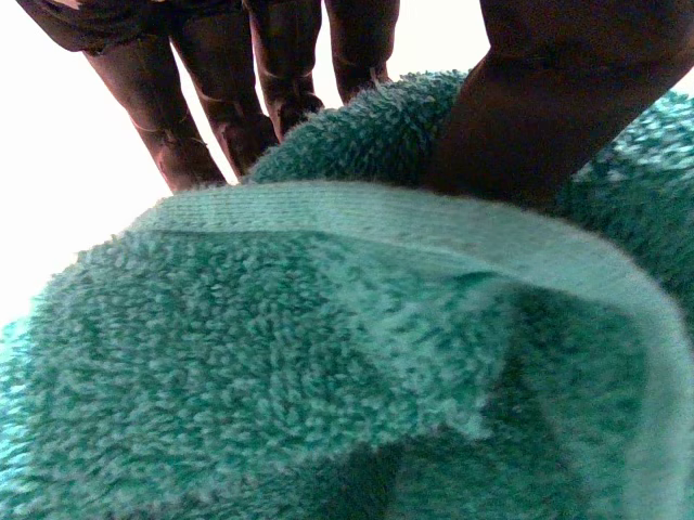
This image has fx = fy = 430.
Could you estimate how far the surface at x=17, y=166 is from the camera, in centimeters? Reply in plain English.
Seen from the camera, the surface at x=17, y=166 lies at a depth of 54.3 cm.

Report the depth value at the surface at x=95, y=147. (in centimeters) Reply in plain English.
From the viewpoint of this photo, the surface at x=95, y=147 is 58.3 cm away.

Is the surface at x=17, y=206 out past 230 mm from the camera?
Yes

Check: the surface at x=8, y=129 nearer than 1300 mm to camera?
Yes

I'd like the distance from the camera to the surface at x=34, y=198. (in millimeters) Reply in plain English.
The camera sees the surface at x=34, y=198 at a depth of 538 mm.

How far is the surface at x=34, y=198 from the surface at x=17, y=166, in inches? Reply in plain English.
Between the surface at x=34, y=198 and the surface at x=17, y=166, the distance is 2.0 in.

